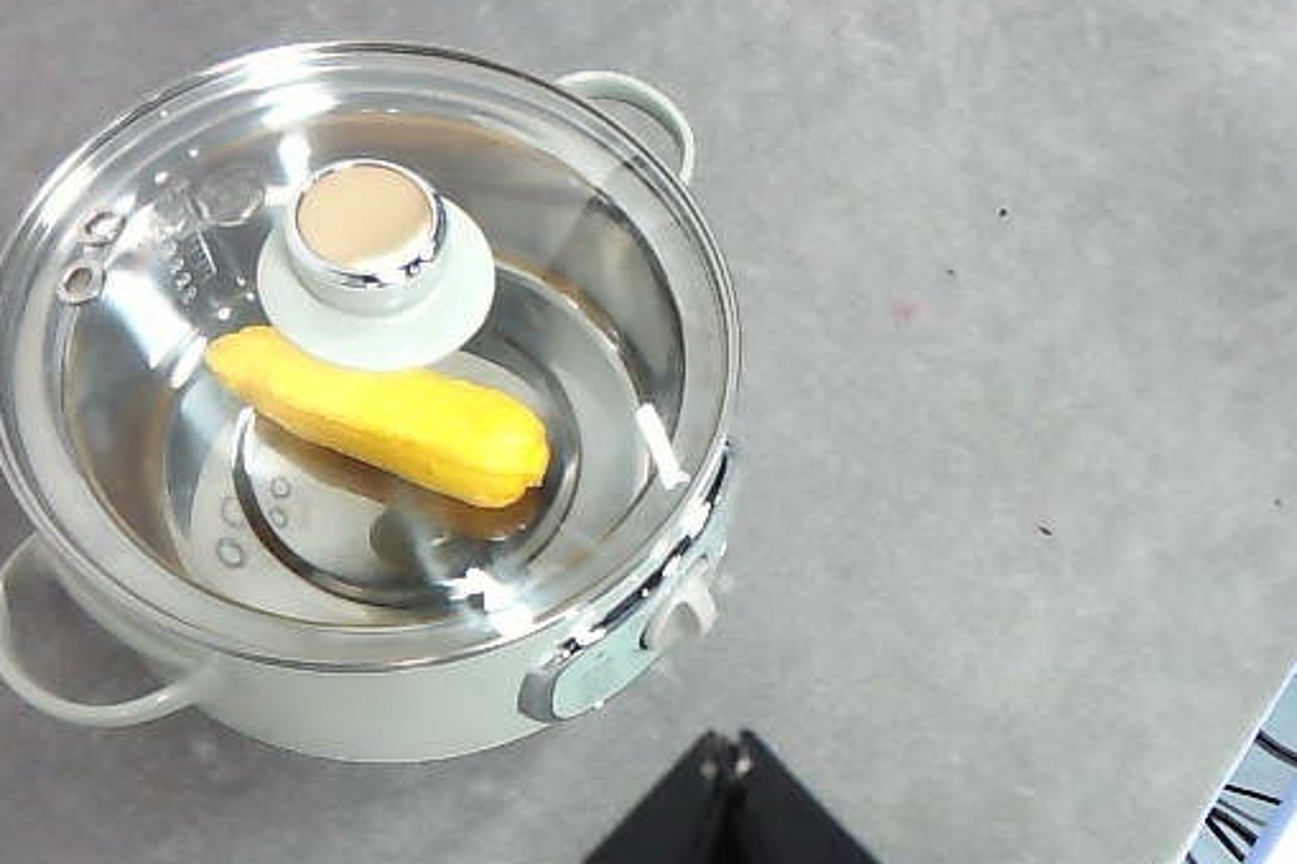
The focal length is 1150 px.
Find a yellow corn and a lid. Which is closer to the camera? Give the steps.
Yellow corn: at (449, 434), depth ≈ 42.5 cm
Lid: at (513, 228), depth ≈ 46.9 cm
Depths: 42.5 < 46.9
Answer: yellow corn
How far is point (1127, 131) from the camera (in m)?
0.65
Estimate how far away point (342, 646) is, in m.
0.35
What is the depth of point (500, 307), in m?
0.49
